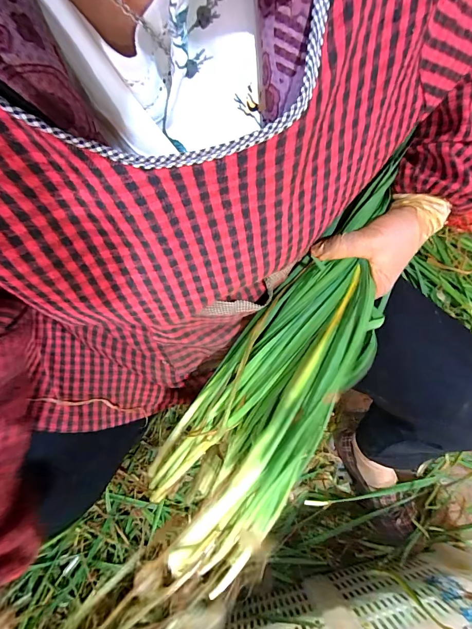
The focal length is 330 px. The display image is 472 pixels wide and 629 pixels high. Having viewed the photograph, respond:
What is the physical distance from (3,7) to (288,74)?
116 mm

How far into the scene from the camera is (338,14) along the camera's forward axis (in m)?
0.15

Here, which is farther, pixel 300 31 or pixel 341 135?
pixel 341 135

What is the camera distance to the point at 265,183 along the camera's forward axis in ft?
0.61

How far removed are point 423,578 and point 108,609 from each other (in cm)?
55.4

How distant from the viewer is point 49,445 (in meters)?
0.35

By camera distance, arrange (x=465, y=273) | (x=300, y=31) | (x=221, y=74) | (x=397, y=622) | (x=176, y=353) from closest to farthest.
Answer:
(x=300, y=31) < (x=221, y=74) < (x=176, y=353) < (x=397, y=622) < (x=465, y=273)

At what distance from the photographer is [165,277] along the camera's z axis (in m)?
0.22

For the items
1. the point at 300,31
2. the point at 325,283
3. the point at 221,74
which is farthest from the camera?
the point at 325,283

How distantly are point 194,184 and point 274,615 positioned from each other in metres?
0.70

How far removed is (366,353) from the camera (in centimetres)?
30.5

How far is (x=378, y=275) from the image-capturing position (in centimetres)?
33.1

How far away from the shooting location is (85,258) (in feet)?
0.65

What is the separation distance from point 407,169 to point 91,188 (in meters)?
0.30

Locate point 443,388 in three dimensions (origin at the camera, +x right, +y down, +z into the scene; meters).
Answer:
(0.243, 0.087, 0.382)

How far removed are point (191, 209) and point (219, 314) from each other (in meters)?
0.15

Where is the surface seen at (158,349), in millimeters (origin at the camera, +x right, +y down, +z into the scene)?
(-87, 39, 363)

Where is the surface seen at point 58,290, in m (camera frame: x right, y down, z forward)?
(-0.110, -0.015, 0.202)

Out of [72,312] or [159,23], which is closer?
[159,23]

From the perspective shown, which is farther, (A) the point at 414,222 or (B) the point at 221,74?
(A) the point at 414,222

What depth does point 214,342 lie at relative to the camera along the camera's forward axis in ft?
1.16

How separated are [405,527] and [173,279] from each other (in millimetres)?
693

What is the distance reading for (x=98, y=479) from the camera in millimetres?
428
